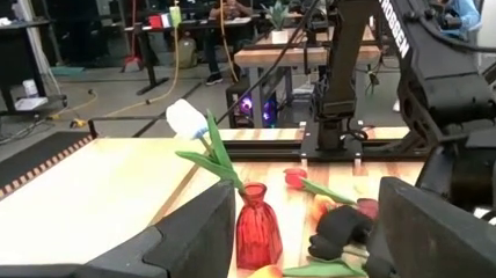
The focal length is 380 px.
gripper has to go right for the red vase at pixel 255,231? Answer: no
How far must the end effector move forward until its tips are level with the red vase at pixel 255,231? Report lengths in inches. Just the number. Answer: 12.2
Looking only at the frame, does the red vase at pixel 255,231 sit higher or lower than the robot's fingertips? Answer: lower
